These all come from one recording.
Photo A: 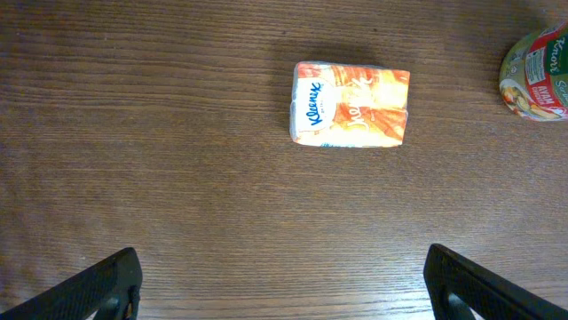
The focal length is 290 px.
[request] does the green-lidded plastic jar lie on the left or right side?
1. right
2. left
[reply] 1. right
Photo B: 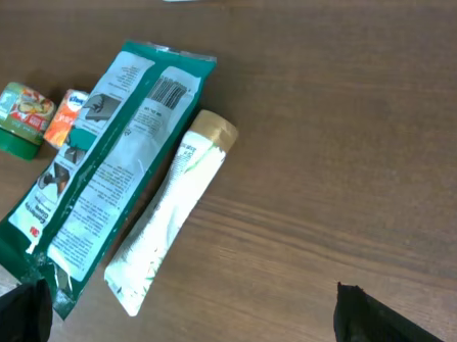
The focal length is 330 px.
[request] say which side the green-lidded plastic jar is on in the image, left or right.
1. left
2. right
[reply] 1. left
